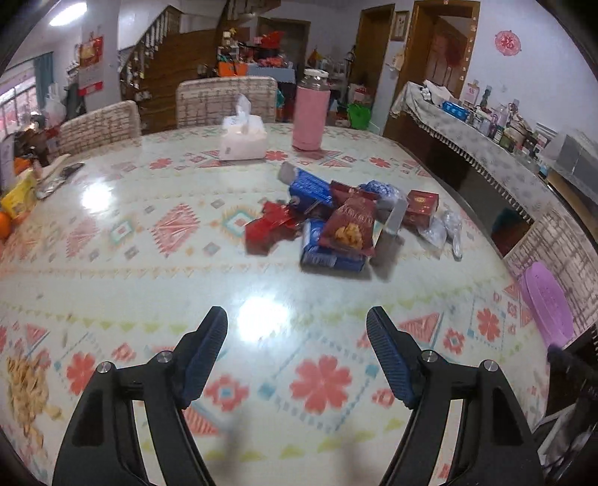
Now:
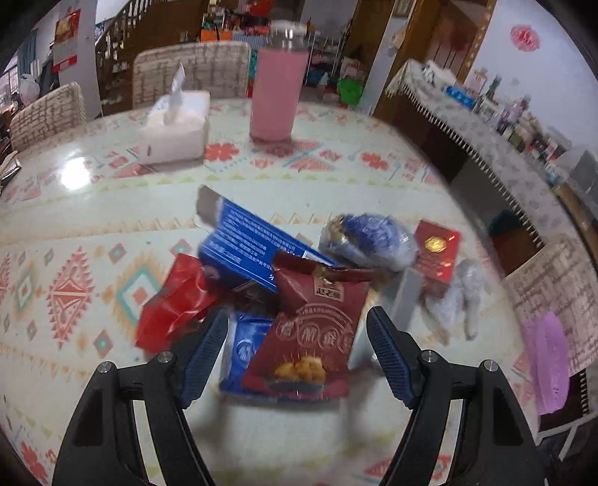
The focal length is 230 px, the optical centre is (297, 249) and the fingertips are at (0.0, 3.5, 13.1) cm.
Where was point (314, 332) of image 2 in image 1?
[354, 212]
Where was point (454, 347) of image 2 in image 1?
[445, 262]
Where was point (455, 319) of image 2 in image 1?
[442, 245]
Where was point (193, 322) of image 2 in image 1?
[282, 228]
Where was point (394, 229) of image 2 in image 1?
[390, 187]
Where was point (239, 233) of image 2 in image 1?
[309, 181]
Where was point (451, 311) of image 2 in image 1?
[436, 236]
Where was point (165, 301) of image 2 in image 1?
[265, 215]
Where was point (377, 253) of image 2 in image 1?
[382, 198]
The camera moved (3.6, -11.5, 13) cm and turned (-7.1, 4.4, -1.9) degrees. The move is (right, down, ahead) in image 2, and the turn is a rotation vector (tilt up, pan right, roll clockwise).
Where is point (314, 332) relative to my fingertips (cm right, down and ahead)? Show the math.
In image 1: (354, 212)
Lens distortion: small
Corrected for the turn = (354, 212) rotated by (7.1, -4.4, 1.9) degrees = (339, 185)
Parallax in y = 185 - 332 = -147 px
Pixels from centre = 185 - 249 = -64 px
Depth = (focal length * move down - pixels from centre * move ahead) / parallax = (230 * (-11.5) - (-64) * 13) / (-147) = (-2645 - (-832)) / (-147) = -1813 / (-147) = 12.3 cm
Right of the camera: about 1.0 cm
Down from the camera: about 4.7 cm
From the fingertips = (right, down, depth) - fingertips = (1.0, 4.7, 12.3) - (0.0, 3.5, 13.1) = (1.0, 1.2, -0.8) cm
Between the fingers? yes
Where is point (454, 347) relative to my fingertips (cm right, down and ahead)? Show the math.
In image 1: (445, 262)
Lens distortion: too large to triangulate
Depth: about 18.4 cm
Right of the camera: about 16.5 cm
Down from the camera: about 10.4 cm
From the fingertips = (right, down, depth) - fingertips = (16.5, 10.4, 18.4) - (0.0, 3.5, 13.1) = (16.5, 6.9, 5.3) cm
Between the fingers? no
